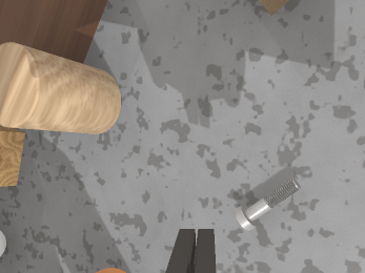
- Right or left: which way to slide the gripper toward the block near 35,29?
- Left.
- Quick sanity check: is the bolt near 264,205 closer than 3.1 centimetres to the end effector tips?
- No.
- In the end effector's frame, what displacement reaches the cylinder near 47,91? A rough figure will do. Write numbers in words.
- Left by eight centimetres, then up by five centimetres, then forward by eight centimetres.
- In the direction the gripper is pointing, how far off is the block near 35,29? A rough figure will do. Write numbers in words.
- Twelve centimetres.
